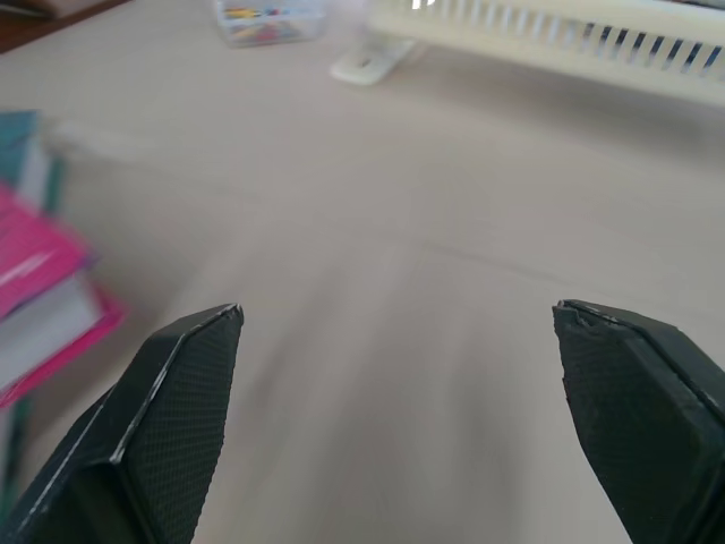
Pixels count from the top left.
What is the depth value of the spot at pixel (440,246)? Measure in centimetres.

21.9

Okay, the spot at pixel (335,253) versus the spot at pixel (418,74): which one's closer to the camera?

spot at pixel (335,253)

I wonder if the spot at pixel (397,254) is further away from the camera than the spot at pixel (667,83).

no

What's the distance to the spot at pixel (581,409) from the camera position? Measure in centimetres.

8.6

